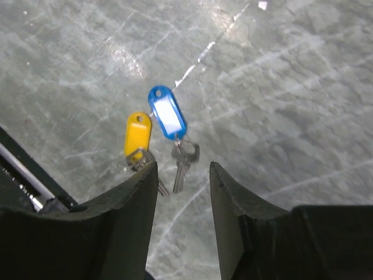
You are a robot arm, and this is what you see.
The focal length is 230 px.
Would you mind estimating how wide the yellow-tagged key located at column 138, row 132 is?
0.9 inches
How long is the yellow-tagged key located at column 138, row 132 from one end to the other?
1.4 inches
